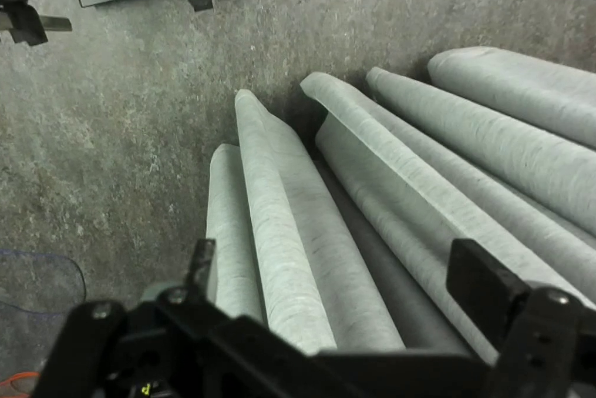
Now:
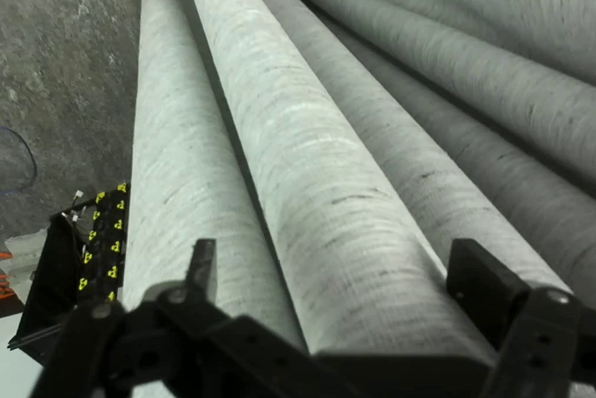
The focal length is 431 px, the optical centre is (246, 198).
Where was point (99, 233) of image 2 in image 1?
hidden
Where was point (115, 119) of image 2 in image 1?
[165, 258]
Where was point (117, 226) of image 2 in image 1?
hidden
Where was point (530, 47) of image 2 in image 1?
hidden
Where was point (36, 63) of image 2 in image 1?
[106, 206]
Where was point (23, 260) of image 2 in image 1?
hidden
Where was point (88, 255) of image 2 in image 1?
hidden
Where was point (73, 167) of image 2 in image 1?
[118, 298]
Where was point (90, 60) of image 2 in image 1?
[152, 208]
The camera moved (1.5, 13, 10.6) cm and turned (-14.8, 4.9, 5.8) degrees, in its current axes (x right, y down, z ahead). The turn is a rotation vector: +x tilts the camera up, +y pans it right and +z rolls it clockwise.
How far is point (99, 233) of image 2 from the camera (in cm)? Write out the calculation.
In image 1: hidden, so can't triangulate
Depth ~ 154.3 cm
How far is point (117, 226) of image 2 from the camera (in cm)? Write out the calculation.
In image 1: hidden, so can't triangulate
Depth ~ 154.6 cm
